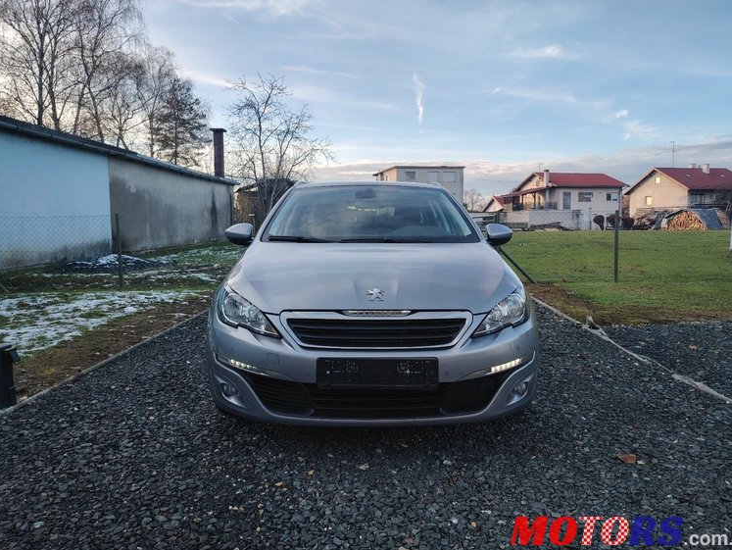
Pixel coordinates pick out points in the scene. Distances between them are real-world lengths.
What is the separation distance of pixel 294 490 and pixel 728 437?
8.13ft

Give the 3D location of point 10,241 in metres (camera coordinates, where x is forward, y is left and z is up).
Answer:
(10.82, 7.77, 0.73)

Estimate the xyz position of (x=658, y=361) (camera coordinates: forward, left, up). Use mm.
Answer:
(4306, -2580, -761)

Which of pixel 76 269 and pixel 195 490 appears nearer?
pixel 195 490

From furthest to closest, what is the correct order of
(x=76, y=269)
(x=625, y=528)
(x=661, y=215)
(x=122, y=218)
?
(x=661, y=215)
(x=122, y=218)
(x=76, y=269)
(x=625, y=528)

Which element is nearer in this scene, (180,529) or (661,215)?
(180,529)

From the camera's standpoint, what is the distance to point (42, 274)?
10.9 meters

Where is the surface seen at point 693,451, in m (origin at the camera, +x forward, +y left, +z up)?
(2.68, -1.80, -0.97)

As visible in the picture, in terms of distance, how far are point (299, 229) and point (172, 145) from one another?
3609 cm

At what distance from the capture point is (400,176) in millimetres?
65327

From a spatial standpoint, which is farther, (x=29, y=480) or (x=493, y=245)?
(x=493, y=245)

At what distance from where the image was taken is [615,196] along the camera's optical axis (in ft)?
212

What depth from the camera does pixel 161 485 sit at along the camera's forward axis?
7.91ft

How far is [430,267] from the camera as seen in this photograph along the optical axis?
115 inches

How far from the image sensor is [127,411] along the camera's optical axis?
10.9 ft

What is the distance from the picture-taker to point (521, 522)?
2.11m

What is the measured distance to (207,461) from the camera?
265 centimetres

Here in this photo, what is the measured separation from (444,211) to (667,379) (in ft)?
7.19

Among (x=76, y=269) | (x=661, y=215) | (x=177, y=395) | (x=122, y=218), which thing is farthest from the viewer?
(x=661, y=215)

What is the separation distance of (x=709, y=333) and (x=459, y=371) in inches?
166

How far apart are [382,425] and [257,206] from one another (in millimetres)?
28107

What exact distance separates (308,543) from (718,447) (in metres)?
2.31

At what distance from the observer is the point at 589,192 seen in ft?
205
